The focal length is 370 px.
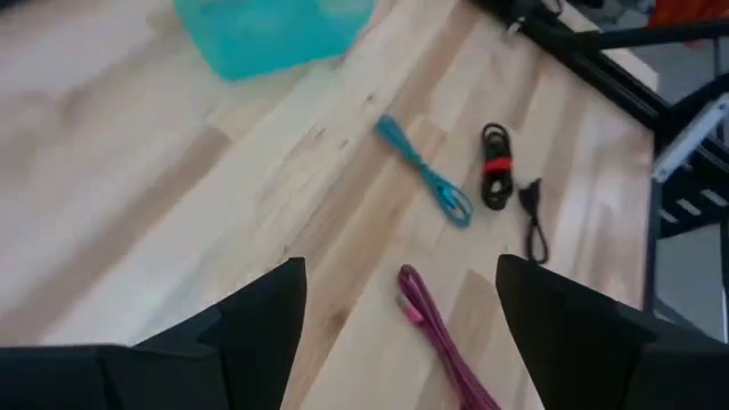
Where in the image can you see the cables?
[424, 171]

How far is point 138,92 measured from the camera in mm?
333

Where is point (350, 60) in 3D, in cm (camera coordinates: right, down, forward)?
(-2.2, -17.9, 44.4)

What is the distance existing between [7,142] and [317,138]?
0.247 m

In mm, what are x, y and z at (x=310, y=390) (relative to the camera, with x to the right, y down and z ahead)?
(-45, 143, 288)

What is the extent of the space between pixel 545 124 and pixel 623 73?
24.6cm

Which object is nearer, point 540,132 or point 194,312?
point 194,312

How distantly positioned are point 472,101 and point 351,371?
0.371m

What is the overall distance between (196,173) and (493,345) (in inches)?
12.73

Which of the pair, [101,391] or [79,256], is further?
[79,256]

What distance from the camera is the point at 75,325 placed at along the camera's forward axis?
251 millimetres

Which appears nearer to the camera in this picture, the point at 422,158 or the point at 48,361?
the point at 48,361

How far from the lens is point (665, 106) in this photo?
0.634m

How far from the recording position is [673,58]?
268.1 centimetres

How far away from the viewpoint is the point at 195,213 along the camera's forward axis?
309 millimetres

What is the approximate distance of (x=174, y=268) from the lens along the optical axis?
0.944 feet

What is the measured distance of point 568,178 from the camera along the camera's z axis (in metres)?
0.506

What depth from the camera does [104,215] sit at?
0.932ft
